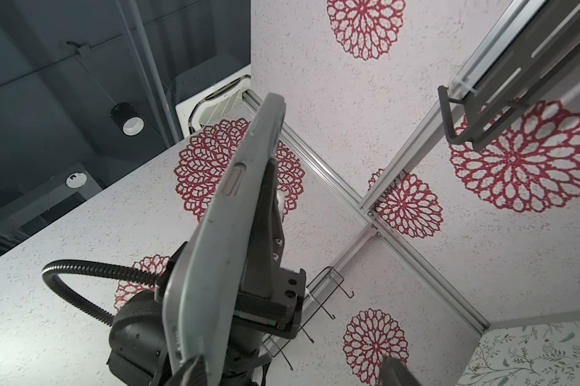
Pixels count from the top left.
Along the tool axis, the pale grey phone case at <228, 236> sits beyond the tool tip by 1.9 centimeters.
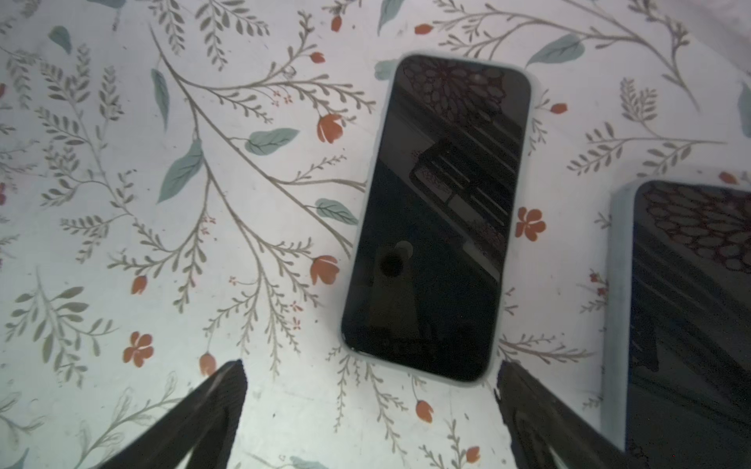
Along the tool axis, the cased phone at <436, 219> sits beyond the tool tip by 5.6 centimeters.
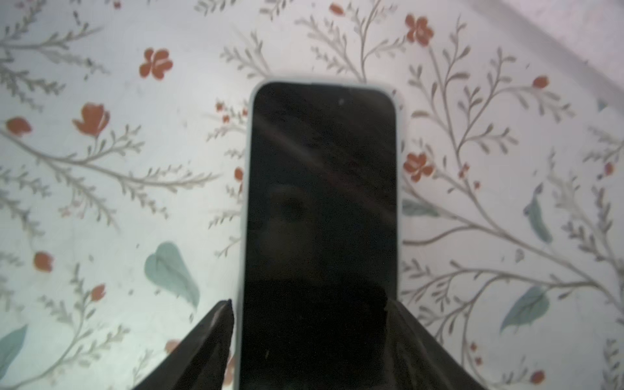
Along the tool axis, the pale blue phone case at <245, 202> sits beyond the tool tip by 3.3 centimeters.
